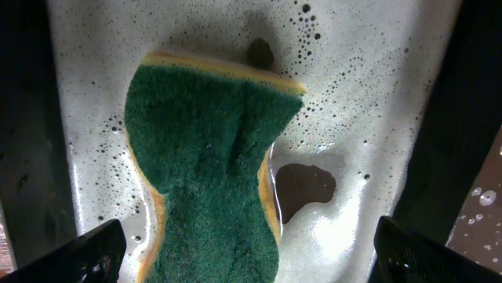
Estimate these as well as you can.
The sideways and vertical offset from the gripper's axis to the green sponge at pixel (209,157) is 16 mm to the left and 23 mm up.
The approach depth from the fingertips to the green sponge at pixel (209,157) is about 15 mm.
